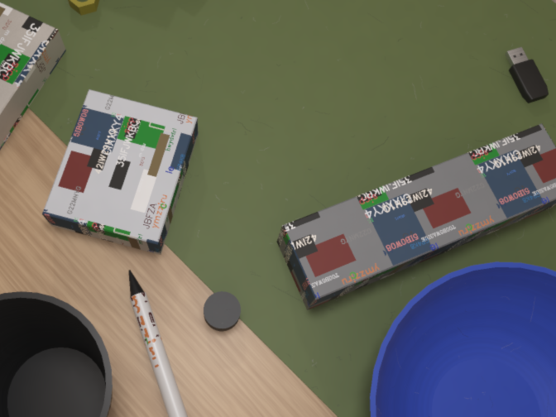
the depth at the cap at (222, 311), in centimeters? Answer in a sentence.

The cap at (222, 311) sits about 40.9 cm away.

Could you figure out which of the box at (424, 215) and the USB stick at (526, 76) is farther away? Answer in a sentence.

My answer is the USB stick.

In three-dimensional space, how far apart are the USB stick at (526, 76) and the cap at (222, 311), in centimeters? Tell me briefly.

Roughly 27.3 cm in a straight line.

